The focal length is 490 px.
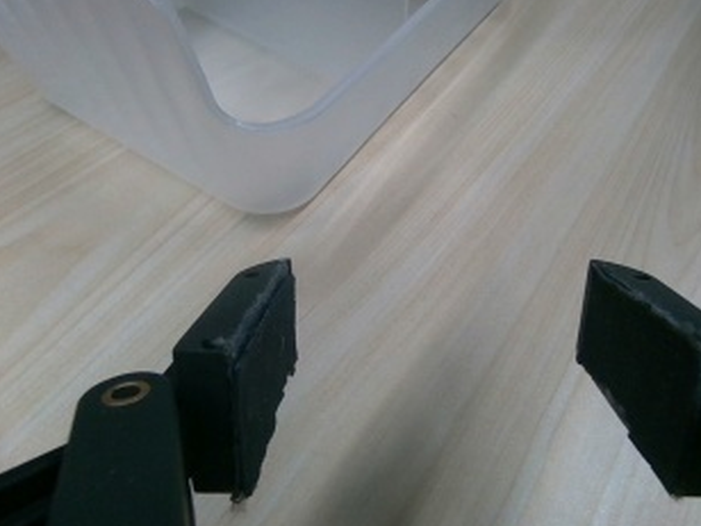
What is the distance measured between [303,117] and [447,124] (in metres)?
0.10

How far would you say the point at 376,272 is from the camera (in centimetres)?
17.3

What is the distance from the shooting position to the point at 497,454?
0.14m

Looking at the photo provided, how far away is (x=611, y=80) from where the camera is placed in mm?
237

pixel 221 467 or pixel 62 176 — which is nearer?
pixel 221 467

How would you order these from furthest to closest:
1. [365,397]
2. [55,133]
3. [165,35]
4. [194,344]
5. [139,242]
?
[55,133], [139,242], [365,397], [165,35], [194,344]

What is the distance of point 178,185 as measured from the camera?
190 millimetres

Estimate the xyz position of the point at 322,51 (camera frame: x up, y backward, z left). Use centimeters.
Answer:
(9.4, -22.1, 1.2)

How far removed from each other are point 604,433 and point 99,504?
0.14 m

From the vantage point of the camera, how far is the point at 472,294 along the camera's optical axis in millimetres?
169

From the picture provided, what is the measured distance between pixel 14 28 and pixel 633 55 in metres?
0.27

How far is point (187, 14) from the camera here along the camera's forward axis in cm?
24.4

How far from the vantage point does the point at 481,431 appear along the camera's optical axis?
0.472 feet

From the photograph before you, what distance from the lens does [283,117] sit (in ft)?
0.69

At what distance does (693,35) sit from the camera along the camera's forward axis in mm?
263

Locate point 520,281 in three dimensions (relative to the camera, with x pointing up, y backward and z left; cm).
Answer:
(-0.7, -17.2, -6.1)

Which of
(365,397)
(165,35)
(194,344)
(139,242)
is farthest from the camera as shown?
(139,242)

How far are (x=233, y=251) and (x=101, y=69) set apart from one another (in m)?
0.07

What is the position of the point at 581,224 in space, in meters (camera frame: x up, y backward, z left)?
(0.015, -0.187, -0.091)

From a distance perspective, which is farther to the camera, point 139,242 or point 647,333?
point 139,242

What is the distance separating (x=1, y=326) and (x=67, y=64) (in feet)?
0.28

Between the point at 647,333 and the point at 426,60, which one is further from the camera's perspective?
the point at 426,60

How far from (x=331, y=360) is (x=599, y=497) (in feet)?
0.29
